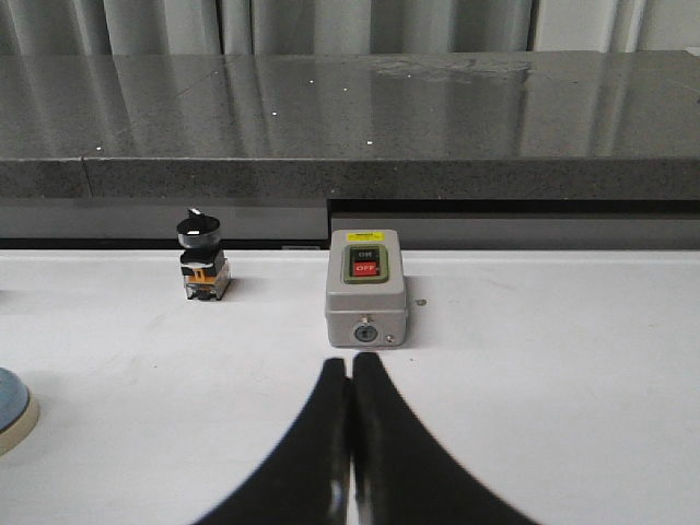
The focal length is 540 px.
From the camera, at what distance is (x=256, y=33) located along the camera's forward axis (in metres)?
1.07

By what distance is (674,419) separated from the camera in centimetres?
33.1

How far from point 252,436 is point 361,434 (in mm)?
261

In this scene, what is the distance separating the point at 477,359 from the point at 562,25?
889mm

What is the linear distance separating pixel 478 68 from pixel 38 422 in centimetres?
75.9

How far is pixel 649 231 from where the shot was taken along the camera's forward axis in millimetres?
509

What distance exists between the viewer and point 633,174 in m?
0.47

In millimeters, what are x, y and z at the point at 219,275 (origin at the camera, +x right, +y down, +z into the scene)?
(-107, 21, 451)

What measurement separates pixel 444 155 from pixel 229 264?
8.46 inches

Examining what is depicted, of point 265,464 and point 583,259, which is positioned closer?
point 265,464

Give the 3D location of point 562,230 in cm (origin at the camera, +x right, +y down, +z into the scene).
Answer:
(20.5, -1.9, 51.3)

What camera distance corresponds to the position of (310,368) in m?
0.38

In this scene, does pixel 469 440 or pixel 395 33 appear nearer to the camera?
pixel 469 440

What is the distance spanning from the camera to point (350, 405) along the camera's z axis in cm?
9.0

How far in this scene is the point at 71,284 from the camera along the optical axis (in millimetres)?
484

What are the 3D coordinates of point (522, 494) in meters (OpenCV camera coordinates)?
(0.093, 0.129, 0.287)

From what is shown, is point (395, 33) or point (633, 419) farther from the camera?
point (395, 33)

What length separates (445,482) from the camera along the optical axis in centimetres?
6.8

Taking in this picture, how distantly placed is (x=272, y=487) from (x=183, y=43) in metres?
1.16

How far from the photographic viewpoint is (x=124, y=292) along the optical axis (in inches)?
18.55

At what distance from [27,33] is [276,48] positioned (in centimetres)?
51.1

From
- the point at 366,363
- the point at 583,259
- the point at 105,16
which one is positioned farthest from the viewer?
the point at 105,16

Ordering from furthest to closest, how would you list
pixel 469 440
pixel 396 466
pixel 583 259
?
pixel 583 259 → pixel 469 440 → pixel 396 466
